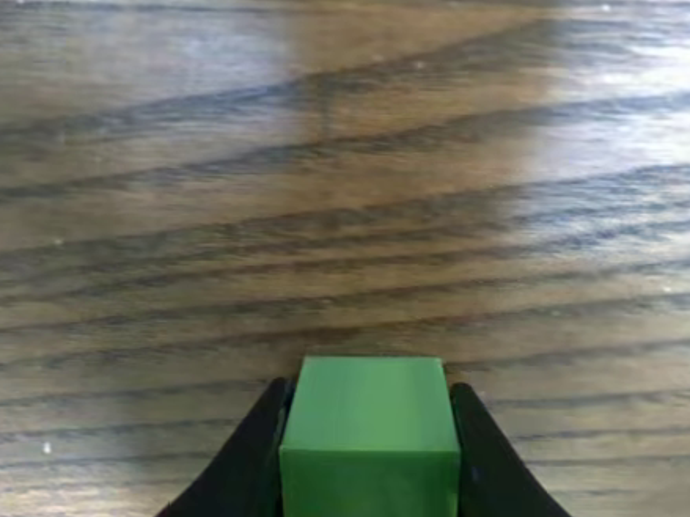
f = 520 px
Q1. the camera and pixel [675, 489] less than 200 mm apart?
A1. Yes.

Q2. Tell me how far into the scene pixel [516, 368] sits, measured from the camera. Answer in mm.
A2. 96 mm.

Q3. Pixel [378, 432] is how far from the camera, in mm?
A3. 77 mm.

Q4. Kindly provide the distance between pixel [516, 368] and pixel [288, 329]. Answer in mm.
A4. 44 mm.

